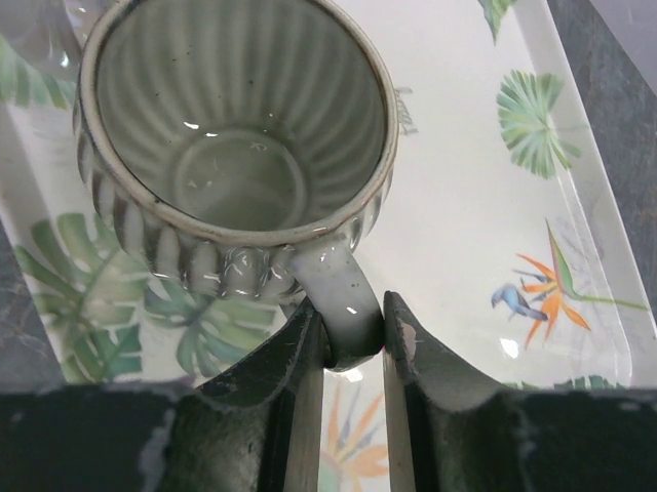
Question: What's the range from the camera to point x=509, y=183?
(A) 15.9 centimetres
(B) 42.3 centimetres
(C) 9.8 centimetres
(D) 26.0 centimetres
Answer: (D) 26.0 centimetres

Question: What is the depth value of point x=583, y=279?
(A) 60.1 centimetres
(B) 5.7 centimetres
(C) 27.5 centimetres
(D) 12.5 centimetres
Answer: (C) 27.5 centimetres

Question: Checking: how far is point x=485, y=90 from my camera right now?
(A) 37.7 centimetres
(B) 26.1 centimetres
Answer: (B) 26.1 centimetres

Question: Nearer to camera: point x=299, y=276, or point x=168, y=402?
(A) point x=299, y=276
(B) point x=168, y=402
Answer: (B) point x=168, y=402

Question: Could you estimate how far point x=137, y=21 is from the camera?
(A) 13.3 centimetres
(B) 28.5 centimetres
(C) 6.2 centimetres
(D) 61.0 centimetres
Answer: (A) 13.3 centimetres

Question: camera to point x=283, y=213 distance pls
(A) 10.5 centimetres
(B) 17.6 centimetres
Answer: (B) 17.6 centimetres

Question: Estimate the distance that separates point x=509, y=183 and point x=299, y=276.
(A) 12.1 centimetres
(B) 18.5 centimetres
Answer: (B) 18.5 centimetres

